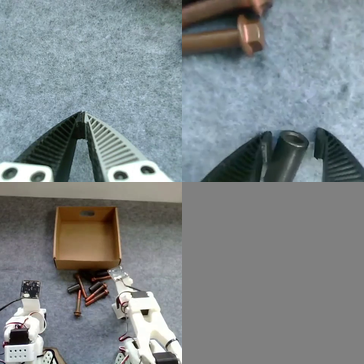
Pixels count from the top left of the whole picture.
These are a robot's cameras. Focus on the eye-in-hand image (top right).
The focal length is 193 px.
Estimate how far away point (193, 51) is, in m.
0.095
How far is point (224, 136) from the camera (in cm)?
11.6
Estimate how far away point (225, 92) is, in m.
0.109
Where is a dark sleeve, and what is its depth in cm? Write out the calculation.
Position in the image: (285, 163)
Edges: (271, 155), (298, 167)
Span in the image = √((298 − 271)² + (167 − 155)²) = 30 px
Actual span ≈ 1.7 cm
Depth = focal length × actual span ÷ span in the image = 193 × 1.7 ÷ 30 = 10.9 cm
